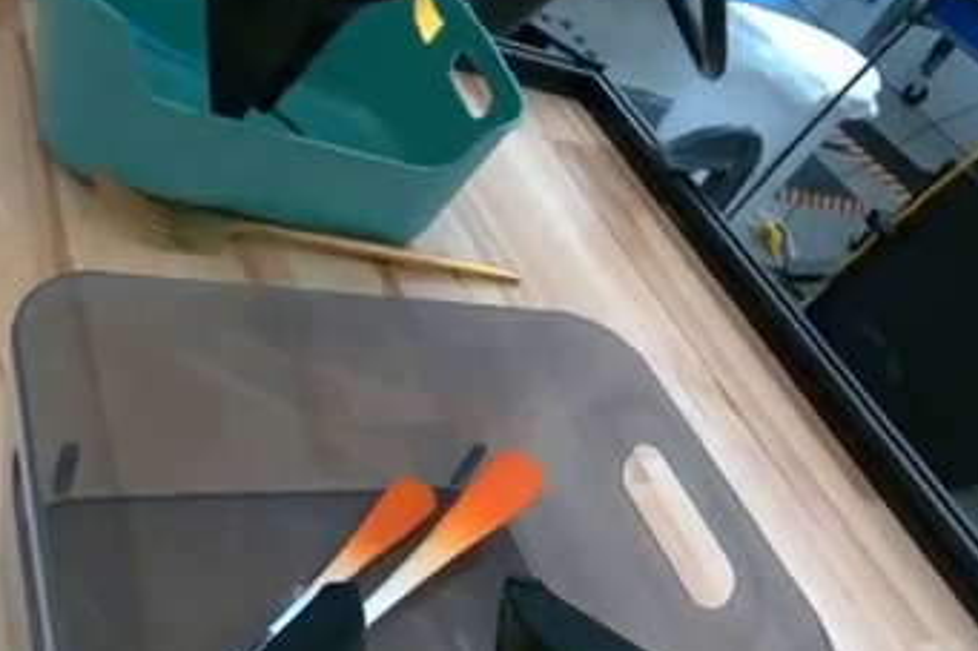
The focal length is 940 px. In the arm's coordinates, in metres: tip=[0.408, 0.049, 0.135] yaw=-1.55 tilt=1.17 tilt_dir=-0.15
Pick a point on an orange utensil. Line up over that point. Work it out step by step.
Orange utensil: at (503, 491)
Going straight down, the gripper lands: below the image
Offset right in the image ≈ 0.093 m
Offset up in the image ≈ 0.155 m
Image right, in the arm's axes = (cos(yaw), sin(yaw)) = (cos(-1.55), sin(-1.55)) = (0.021, -1.000)
Image up, in the arm's axes = (-sin(yaw), cos(yaw)) = (1.000, 0.021)
Move = offset right × image right + offset up × image up = 0.093 × (0.021, -1.000) + 0.155 × (1.000, 0.021) = (0.157, -0.090) m
Target = tip + move = (0.408, 0.049) + (0.157, -0.090) = (0.565, -0.041) m
Distance to move = √(0.157² + (-0.090)²) = 0.181 m
Lined up before the move (within 0.02 m)? 0.181 ≥ 0.02, so no
